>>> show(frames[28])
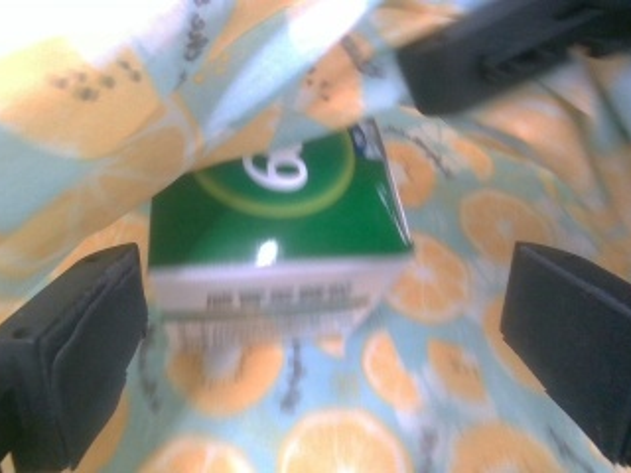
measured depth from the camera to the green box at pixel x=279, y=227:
4.8 inches
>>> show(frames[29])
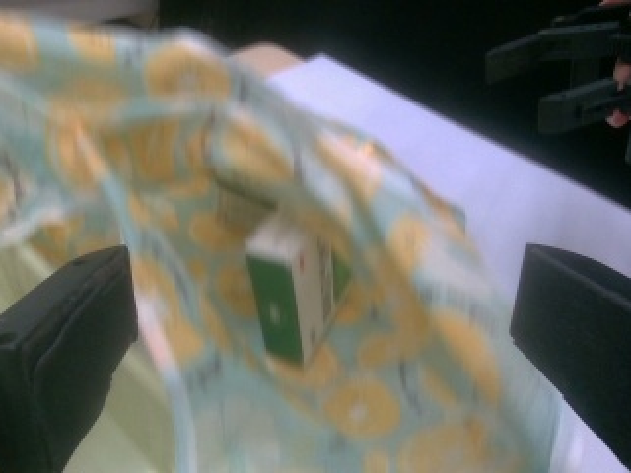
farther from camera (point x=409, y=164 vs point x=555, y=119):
point x=409, y=164
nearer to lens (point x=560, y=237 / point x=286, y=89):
point x=560, y=237
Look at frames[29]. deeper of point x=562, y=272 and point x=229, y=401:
point x=229, y=401
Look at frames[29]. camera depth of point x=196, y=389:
10.0 inches
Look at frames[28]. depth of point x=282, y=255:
4.7 inches
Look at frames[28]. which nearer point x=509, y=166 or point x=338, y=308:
point x=338, y=308
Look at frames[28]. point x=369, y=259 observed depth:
4.9 inches
